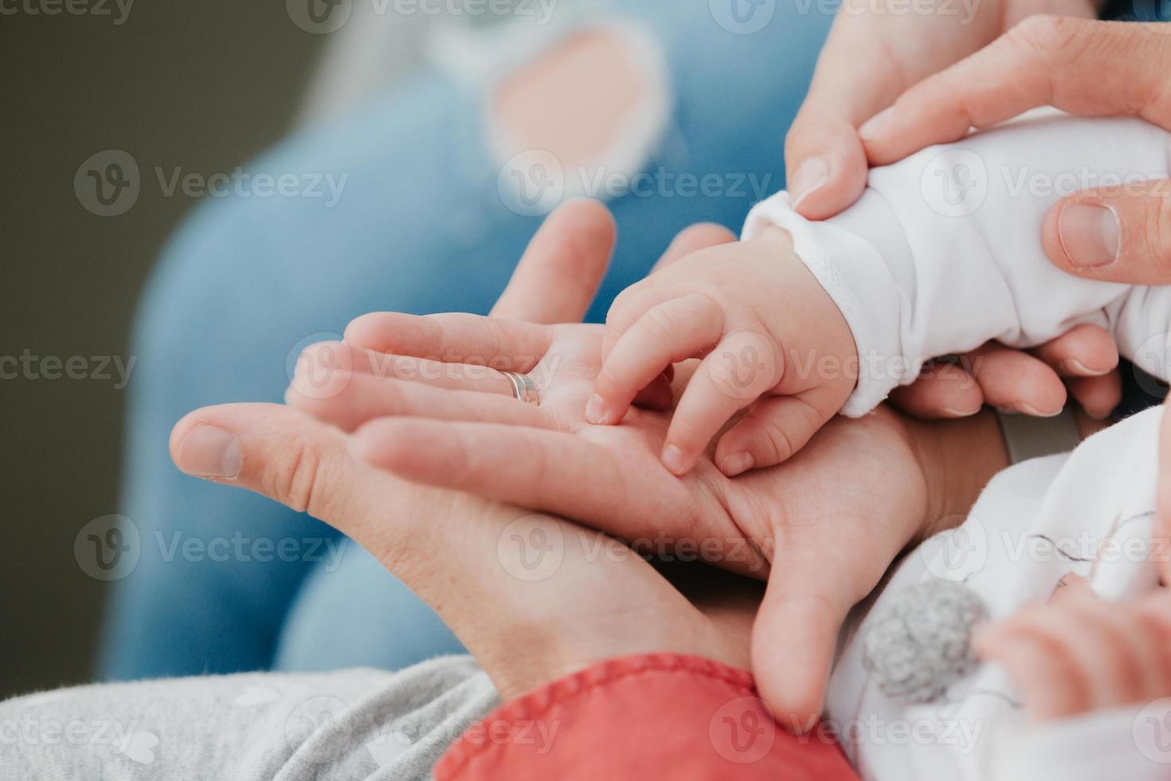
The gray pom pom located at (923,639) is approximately 33 mm in width.
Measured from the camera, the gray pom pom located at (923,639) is 362 mm away.
